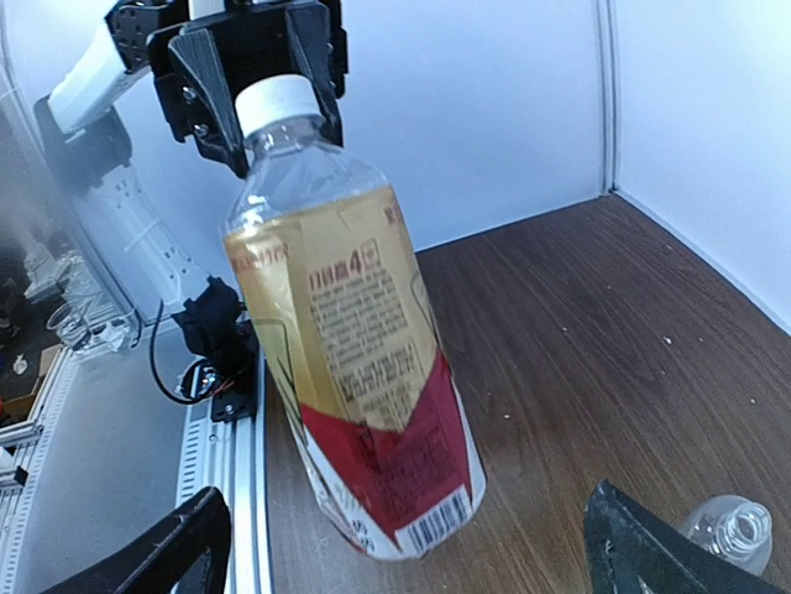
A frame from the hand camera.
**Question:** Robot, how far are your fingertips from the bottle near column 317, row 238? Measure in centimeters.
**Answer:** Distance is 8.3cm.

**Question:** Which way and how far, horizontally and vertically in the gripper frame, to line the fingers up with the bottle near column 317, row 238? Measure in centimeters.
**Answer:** Go 2.7cm to the left and 5.3cm up.

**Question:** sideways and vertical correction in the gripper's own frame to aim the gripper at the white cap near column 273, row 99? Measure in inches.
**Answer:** Move 1.8in to the left and 3.8in up.

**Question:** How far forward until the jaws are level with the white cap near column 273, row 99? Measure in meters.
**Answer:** That'd be 0.080m.

